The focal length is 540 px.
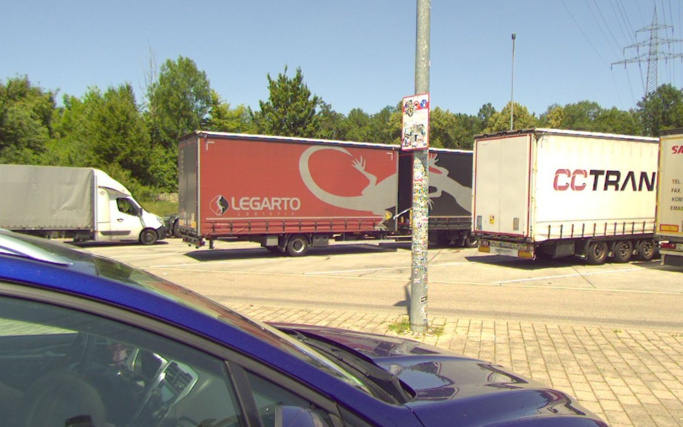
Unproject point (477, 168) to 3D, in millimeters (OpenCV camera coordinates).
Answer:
(4397, -1376, 17581)

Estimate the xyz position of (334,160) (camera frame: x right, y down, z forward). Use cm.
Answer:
(-24, -183, 1978)

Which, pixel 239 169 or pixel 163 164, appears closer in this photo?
pixel 239 169

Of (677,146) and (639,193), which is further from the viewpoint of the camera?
(639,193)

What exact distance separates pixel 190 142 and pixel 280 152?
9.78 ft

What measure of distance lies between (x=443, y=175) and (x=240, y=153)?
868 cm

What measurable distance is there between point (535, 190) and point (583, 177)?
2.15 meters

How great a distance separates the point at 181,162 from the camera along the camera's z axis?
18.7 m

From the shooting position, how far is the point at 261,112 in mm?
47041

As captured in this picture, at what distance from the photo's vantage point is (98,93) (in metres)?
45.0

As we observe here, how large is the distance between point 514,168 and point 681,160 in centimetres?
469

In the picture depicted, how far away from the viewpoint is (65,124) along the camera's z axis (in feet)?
144

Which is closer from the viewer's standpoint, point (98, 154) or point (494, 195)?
point (494, 195)

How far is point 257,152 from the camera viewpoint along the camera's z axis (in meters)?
18.4

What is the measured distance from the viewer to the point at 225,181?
1780 centimetres

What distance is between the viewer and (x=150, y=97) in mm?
41617

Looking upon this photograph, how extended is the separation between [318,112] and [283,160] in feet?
97.3

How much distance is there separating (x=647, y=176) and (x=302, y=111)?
1186 inches

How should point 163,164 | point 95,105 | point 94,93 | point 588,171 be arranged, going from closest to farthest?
point 588,171, point 95,105, point 163,164, point 94,93

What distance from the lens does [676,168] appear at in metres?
15.7

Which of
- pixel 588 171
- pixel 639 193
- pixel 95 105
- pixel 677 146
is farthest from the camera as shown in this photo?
pixel 95 105

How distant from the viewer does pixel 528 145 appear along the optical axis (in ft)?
51.6

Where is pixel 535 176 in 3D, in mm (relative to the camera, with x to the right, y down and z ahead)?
(5670, -1042, 15849)
